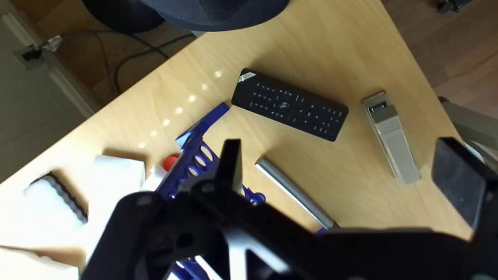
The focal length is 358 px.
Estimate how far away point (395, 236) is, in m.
0.094
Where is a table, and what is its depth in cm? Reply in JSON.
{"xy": [329, 31], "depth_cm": 48.9}
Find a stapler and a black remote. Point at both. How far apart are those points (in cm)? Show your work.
Stapler: pixel (391, 139), depth ≈ 47.3 cm
Black remote: pixel (289, 104), depth ≈ 49.4 cm
Difference across the image ≈ 14.1 cm
Depth difference = 49.4 − 47.3 = 2.1 cm
Straight-line distance = √(difference across the image² + depth difference²) = √(14.1² + 2.1²) = 14.3 cm
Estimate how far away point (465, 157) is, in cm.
13.5
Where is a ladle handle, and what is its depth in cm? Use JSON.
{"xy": [293, 192], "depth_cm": 54.8}
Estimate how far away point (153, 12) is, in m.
1.188
